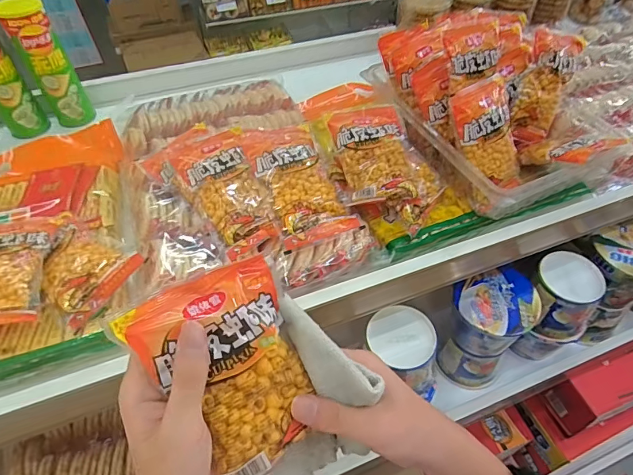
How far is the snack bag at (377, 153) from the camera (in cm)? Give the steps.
Edge pixels: (370, 106), (392, 200)
Real span ~ 13.5 cm
Span in pixels = sqrt((392 - 370)**2 + (200 - 106)**2) = 97 px
Focal length ~ 420 px
Depth = focal length * real span / span in pixels = 420 * 13.5 / 97 = 58.5 cm
